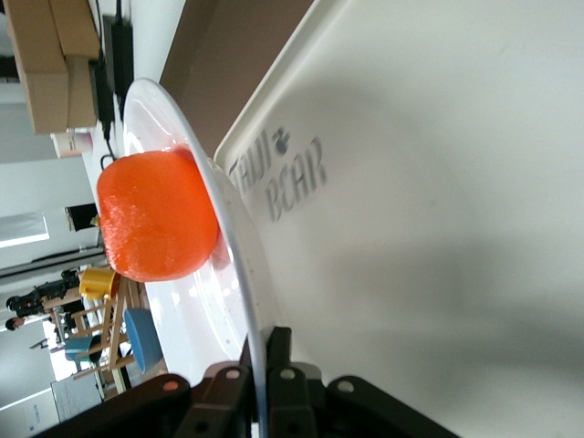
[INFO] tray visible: Yep
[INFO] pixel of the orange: (154, 217)
